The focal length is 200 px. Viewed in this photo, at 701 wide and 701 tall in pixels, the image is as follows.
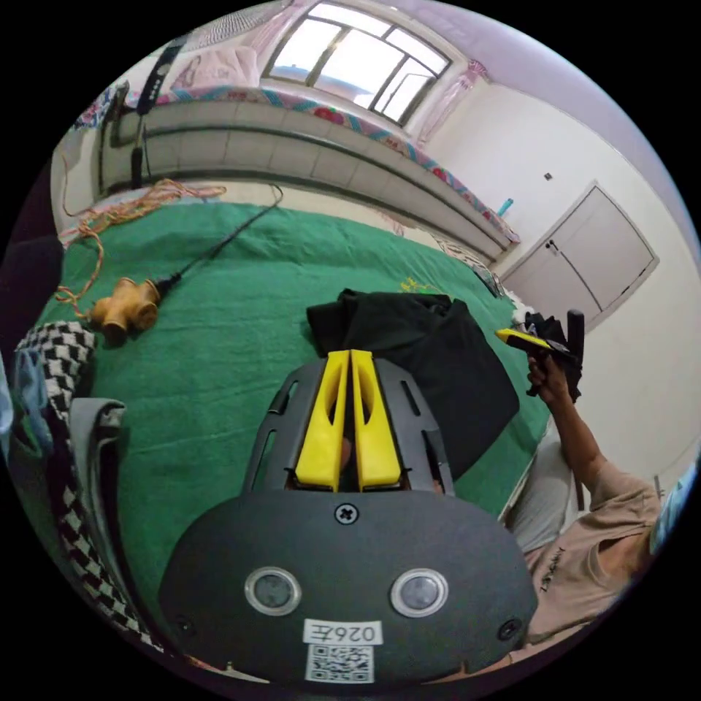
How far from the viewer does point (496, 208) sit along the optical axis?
2068 millimetres

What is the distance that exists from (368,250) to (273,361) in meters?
0.411

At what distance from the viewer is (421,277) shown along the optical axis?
0.594m

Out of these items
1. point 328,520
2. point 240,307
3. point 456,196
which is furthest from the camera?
point 456,196

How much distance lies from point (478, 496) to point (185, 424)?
0.475 metres

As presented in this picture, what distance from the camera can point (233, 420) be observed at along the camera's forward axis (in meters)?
0.209

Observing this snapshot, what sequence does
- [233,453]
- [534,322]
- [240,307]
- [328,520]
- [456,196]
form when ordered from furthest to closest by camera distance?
[456,196] → [534,322] → [240,307] → [233,453] → [328,520]

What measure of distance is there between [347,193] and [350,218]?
75.4cm

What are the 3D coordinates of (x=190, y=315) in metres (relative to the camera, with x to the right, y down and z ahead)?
(-0.238, -0.062, 0.241)

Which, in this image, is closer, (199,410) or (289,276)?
(199,410)

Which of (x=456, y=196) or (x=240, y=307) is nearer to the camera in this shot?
(x=240, y=307)

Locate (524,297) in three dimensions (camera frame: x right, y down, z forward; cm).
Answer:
(230.6, -80.8, 212.7)

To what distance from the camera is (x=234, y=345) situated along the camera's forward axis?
0.252 m

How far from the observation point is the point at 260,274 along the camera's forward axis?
33.5 centimetres

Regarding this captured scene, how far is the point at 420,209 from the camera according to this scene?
4.442ft

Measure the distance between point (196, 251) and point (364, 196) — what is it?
50.40 inches

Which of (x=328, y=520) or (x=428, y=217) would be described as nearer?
(x=328, y=520)

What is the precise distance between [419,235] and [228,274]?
0.866 m

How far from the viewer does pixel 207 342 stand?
236 millimetres

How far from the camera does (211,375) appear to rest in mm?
220

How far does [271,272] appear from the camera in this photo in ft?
1.147

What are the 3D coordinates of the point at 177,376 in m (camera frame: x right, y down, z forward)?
(-0.217, 0.023, 0.198)

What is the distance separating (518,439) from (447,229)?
6.396ft
